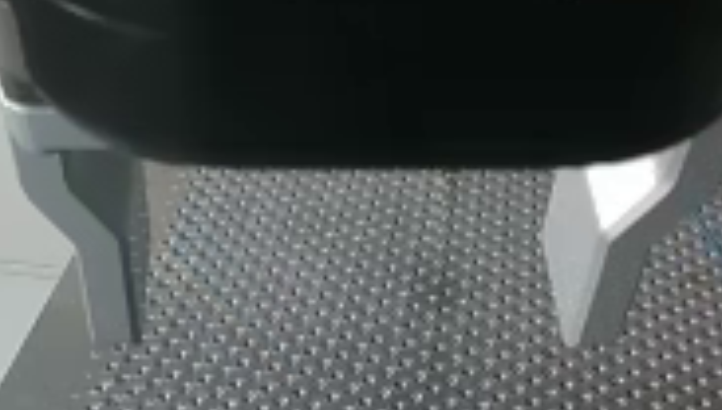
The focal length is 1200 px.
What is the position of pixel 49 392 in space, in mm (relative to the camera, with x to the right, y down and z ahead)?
(-189, 114, 712)

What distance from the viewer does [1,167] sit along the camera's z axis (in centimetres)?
175.5

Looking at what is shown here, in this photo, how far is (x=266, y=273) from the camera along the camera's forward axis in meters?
0.828

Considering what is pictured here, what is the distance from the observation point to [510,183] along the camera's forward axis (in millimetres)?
943

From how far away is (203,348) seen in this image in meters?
0.757

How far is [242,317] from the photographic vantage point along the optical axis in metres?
0.785

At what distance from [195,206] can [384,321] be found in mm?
189

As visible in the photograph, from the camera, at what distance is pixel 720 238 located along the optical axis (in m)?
0.889

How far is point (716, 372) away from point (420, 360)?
183 mm

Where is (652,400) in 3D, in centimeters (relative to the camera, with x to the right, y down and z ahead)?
(17.6, 11.9, 74.1)

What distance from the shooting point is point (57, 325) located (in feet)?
2.519

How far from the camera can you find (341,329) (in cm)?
78.0

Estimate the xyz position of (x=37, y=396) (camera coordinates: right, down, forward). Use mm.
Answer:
(-196, 116, 709)

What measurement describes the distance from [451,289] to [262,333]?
0.451ft

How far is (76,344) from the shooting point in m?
0.751
